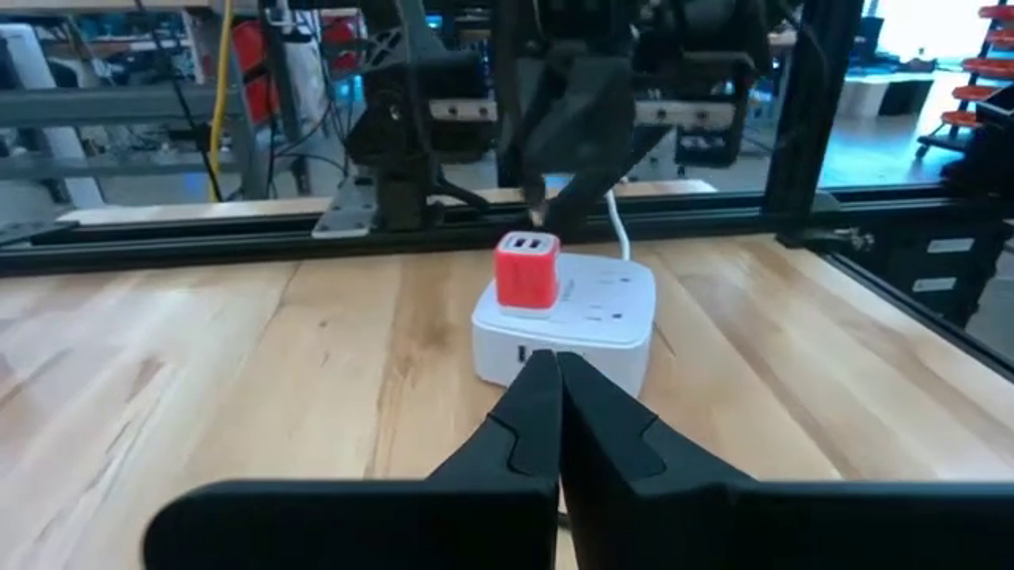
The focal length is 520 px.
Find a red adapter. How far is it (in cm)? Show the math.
Pixel: (528, 271)
Edges: (527, 231), (527, 307)
Size in the image = 307 - 231 = 76 px
Real size ≈ 4.2 cm
Depth = focal length · real size / size in the image = 520 · 4.2 / 76 = 28.7 cm
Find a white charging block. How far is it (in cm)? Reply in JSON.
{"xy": [566, 322], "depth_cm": 27.4}
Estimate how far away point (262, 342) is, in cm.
34.1
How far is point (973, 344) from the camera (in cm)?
32.3
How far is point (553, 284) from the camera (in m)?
0.28
